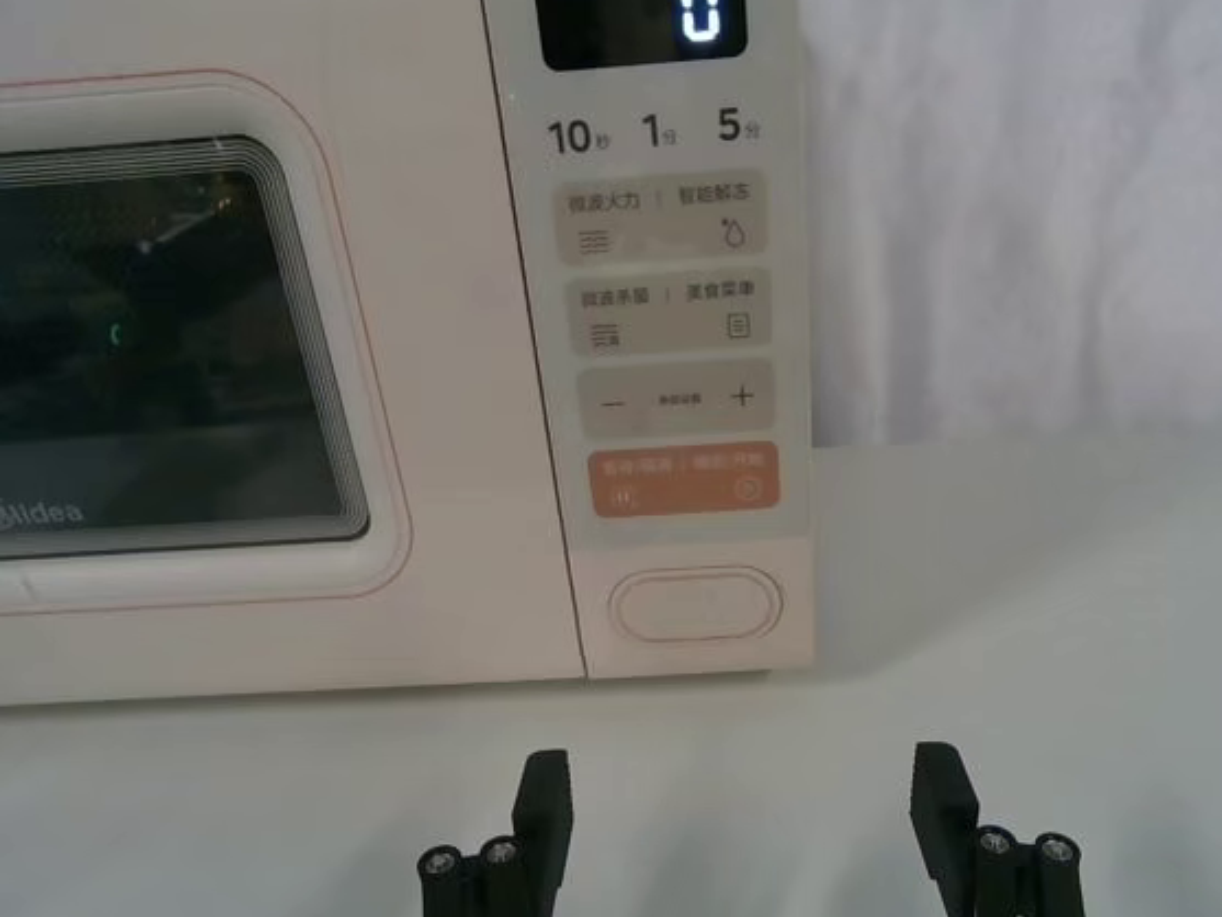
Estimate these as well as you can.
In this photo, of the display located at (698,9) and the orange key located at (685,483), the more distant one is the orange key.
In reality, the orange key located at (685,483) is 2.3cm wide.
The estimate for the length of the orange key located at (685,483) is 5.9cm.
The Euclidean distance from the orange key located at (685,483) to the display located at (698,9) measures 13.2cm.
